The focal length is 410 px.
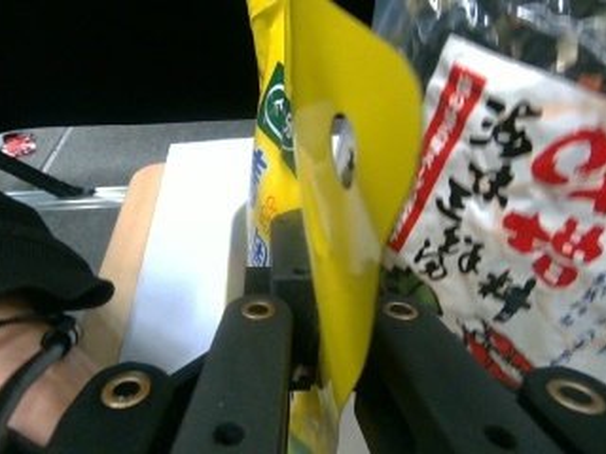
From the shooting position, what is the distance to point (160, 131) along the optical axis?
152.6 centimetres

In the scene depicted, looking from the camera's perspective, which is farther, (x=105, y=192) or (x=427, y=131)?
(x=105, y=192)

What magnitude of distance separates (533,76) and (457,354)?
97 mm

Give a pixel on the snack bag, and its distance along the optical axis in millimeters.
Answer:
[546, 207], 131 millimeters

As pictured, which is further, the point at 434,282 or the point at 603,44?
the point at 434,282

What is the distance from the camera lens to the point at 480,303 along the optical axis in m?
0.158

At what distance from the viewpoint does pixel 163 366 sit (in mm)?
243

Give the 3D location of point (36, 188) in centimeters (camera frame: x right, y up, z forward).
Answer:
(-86.8, 12.7, 126.2)

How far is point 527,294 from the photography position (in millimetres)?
144

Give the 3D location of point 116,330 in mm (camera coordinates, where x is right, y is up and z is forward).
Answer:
(-127, -70, 268)

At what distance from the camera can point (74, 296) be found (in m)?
0.181

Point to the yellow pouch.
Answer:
[338, 190]

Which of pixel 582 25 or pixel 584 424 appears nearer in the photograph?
pixel 584 424

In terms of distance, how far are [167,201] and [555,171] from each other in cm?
28.7

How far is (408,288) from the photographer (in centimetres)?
18.3

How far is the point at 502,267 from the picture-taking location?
0.481 ft

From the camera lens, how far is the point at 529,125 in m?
0.128
